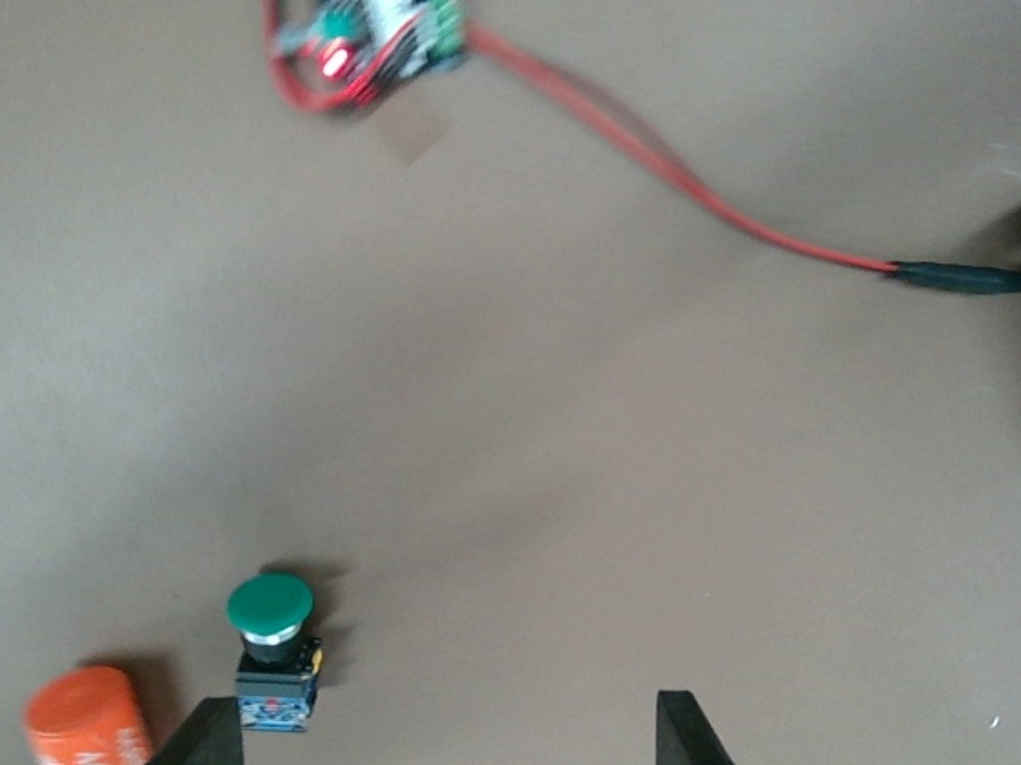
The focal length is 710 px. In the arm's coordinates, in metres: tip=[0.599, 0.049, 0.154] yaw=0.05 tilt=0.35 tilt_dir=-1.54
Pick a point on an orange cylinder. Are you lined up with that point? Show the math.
Orange cylinder: at (82, 718)
Where the gripper would land: (475, 426)
Offset right in the image ≈ -0.195 m
Offset up in the image ≈ -0.135 m
Image right, in the arm's axes = (cos(yaw), sin(yaw)) = (cos(0.05), sin(0.05)) = (0.999, 0.050)
Image up, in the arm's axes = (-sin(yaw), cos(yaw)) = (-0.050, 0.999)
Move = offset right × image right + offset up × image up = -0.195 × (0.999, 0.050) + (-0.135) × (-0.050, 0.999) = (-0.188, -0.145) m
Target = tip + move = (0.599, 0.049) + (-0.188, -0.145) = (0.411, -0.096) m
Distance to move = √((-0.188)² + (-0.145)²) = 0.237 m
Lined up (within 0.02 m)? 0.237 ≥ 0.02, so no
